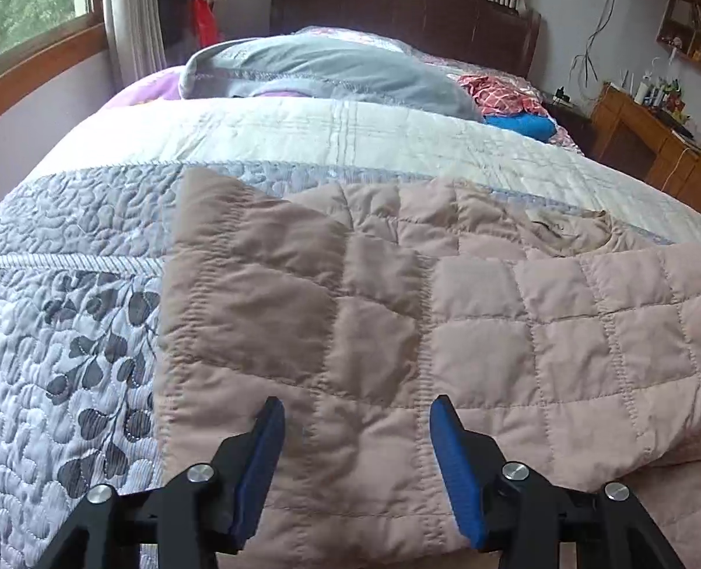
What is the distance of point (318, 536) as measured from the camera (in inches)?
4.24

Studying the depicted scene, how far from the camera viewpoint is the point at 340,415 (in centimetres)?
14.1

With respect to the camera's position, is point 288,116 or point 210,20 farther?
point 210,20

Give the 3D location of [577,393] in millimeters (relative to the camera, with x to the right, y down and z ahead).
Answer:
(120, 56, 155)

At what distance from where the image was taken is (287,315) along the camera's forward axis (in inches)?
6.10

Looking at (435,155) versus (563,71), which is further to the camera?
(563,71)

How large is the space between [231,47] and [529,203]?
2.528ft

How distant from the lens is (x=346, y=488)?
122 mm

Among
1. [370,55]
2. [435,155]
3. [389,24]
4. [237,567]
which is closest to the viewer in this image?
[237,567]

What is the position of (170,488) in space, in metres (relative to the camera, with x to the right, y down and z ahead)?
(-0.042, 0.046, 0.064)

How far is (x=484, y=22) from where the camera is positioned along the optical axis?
5.869ft

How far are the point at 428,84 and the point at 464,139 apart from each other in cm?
35.9

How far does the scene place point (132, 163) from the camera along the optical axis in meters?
0.343

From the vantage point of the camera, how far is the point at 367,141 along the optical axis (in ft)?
1.326

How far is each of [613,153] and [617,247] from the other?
8.256 feet

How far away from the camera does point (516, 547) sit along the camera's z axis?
49 millimetres

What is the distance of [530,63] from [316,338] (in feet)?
9.156

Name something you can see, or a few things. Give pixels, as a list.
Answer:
- grey patterned bedspread (38, 335)
